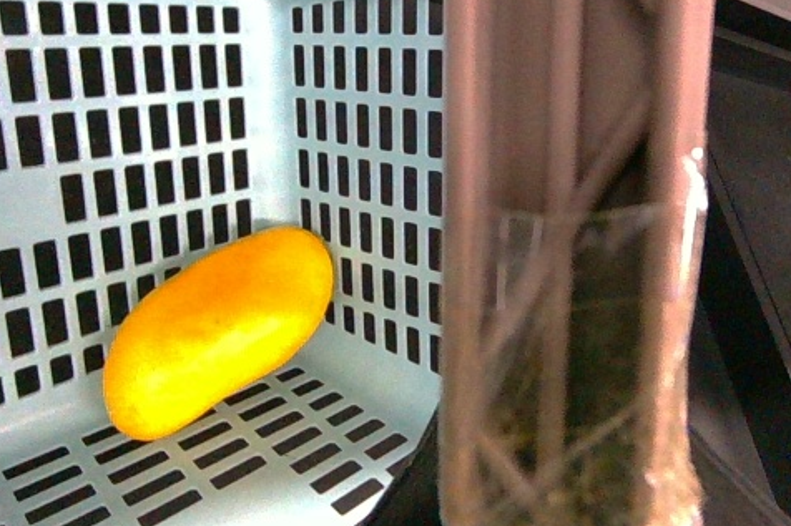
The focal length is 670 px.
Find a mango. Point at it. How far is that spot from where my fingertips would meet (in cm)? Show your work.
Where the fingertips would meet: at (530, 293), depth ≈ 10.2 cm
Mango: at (218, 332), depth ≈ 28.0 cm
Forward = object depth - fingertip depth = 28.0 - 10.2 = 17.8 cm
Right of the fingertips ≈ -11.4 cm
Down from the fingertips ≈ 4.9 cm
Total distance = √(forward² + right² + down²) = √(17.8² + (-11.4)² + 4.9²) = 21.7 cm
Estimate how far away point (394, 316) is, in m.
0.316
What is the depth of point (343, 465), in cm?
27.4
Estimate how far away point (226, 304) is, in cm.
28.8
